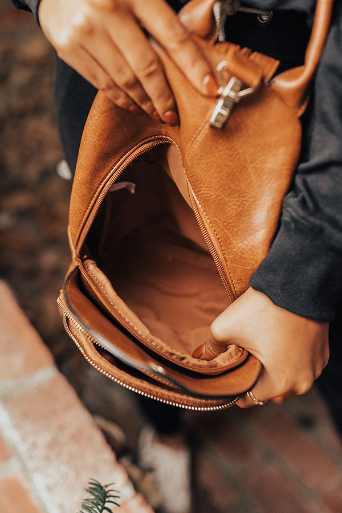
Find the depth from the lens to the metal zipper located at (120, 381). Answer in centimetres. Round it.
It's 42cm away.
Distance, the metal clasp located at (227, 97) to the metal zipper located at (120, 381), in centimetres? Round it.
Looks like 23cm.
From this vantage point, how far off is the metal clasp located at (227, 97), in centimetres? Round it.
I'd say 38cm.
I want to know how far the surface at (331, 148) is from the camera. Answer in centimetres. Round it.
About 38cm from the camera.
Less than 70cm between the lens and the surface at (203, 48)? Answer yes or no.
yes
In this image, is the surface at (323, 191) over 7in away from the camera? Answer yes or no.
yes
